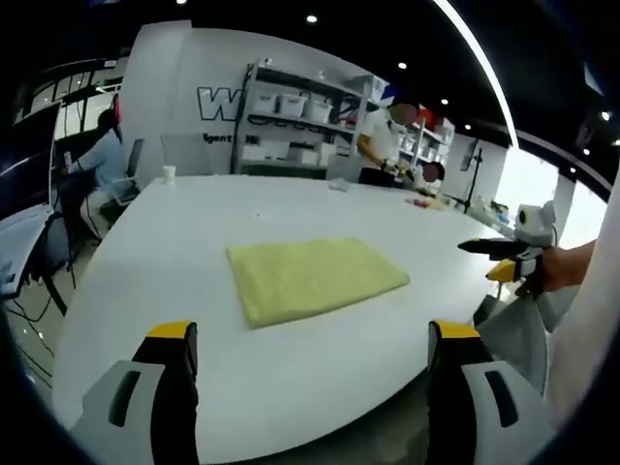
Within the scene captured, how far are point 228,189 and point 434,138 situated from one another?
422.3 centimetres

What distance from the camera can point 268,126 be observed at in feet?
8.21

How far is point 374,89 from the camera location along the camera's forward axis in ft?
7.92

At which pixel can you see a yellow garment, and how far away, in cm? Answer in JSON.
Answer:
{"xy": [315, 278], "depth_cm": 39.7}

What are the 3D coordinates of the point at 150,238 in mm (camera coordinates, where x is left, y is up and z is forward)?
(399, -15, 388)

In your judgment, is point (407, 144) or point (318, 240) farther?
point (407, 144)

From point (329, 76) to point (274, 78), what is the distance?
100.2 centimetres

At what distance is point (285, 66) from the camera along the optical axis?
213.9 cm

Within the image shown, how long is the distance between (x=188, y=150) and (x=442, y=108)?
216.04 inches

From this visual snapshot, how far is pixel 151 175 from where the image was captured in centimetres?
191.1

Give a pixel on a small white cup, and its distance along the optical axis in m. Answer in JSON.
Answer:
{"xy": [169, 174], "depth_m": 0.760}

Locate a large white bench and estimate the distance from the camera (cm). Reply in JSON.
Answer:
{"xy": [194, 242], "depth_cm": 42.1}

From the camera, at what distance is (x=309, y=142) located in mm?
2917

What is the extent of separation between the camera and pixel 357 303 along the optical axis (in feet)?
1.15

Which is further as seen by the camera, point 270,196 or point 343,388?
point 270,196

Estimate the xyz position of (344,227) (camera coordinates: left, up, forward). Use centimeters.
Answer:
(-10.1, 1.8, 67.6)

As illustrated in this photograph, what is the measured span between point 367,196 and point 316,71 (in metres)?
2.49

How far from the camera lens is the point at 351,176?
2.50 metres

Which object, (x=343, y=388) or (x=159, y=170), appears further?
(x=159, y=170)

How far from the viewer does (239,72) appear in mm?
1933
